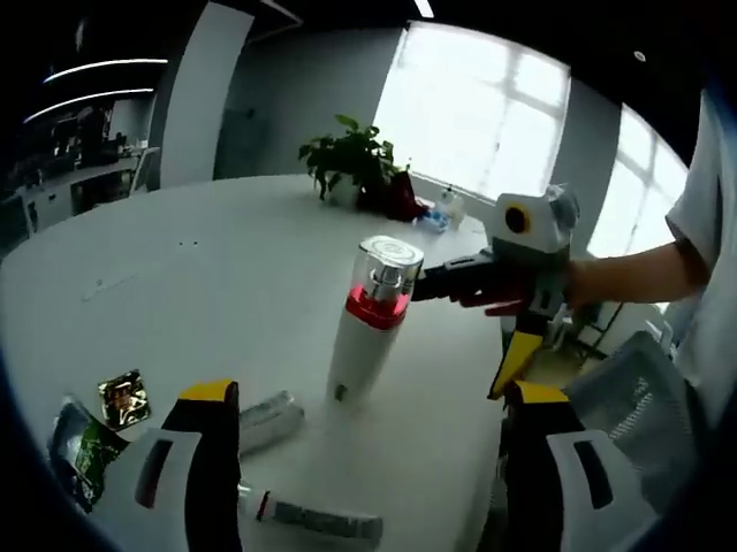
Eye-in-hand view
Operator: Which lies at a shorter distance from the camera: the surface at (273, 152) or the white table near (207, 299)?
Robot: the white table near (207, 299)
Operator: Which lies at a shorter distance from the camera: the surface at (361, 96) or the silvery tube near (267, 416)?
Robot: the silvery tube near (267, 416)
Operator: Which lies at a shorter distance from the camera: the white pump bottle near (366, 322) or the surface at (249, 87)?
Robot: the white pump bottle near (366, 322)
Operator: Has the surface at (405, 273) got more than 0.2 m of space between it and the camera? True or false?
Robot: false
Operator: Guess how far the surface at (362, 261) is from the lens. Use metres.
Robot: 0.150 m
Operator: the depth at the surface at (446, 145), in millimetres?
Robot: 1999 mm
